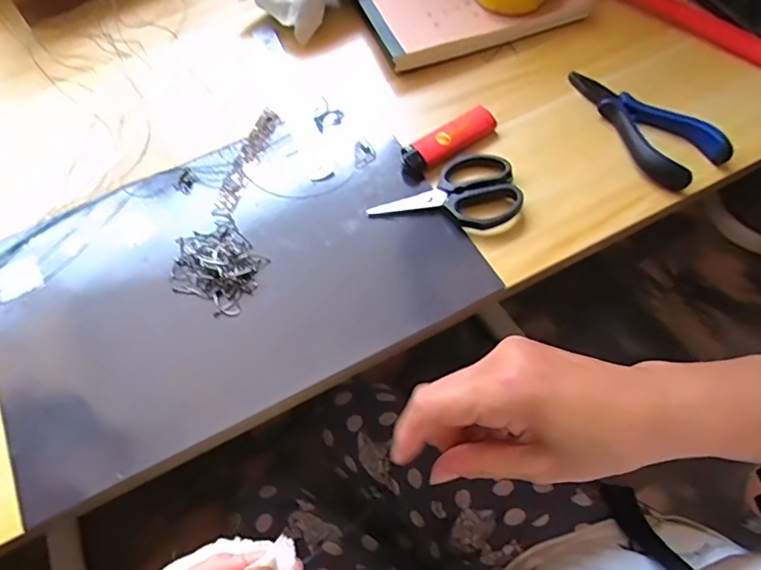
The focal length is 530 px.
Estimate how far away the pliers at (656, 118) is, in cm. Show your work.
Edges: (568, 80), (732, 144)
Actual span across the view ≈ 12.5 cm
Span in the image = √((732 - 568)² + (144 - 80)²) = 176 px
Depth = focal length · actual span / span in the image = 530 · 12.5 / 176 = 37.6 cm
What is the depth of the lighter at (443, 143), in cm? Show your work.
Edges: (402, 170), (491, 113)
Actual span across the view ≈ 7.5 cm
Span in the image = √((491 - 402)² + (170 - 113)²) = 106 px
Depth = focal length · actual span / span in the image = 530 · 7.5 / 106 = 37.5 cm
